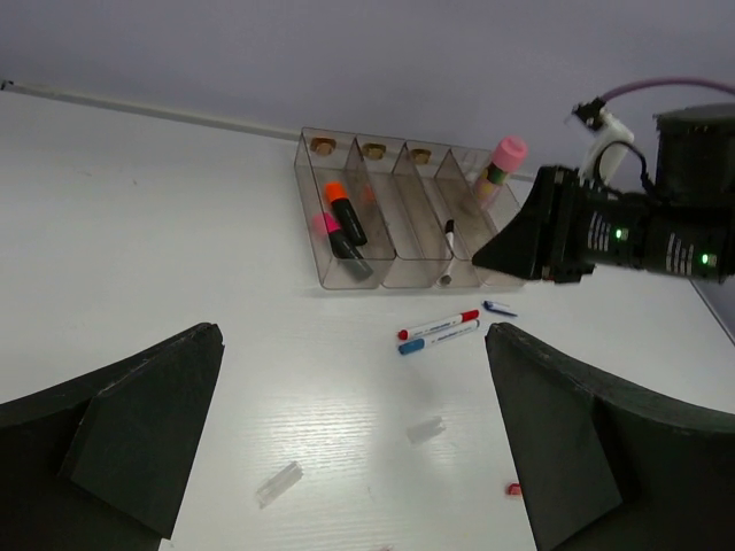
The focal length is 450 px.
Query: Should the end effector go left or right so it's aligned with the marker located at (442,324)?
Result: right
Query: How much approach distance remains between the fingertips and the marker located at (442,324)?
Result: 23 centimetres
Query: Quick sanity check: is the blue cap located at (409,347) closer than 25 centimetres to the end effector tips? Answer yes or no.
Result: no
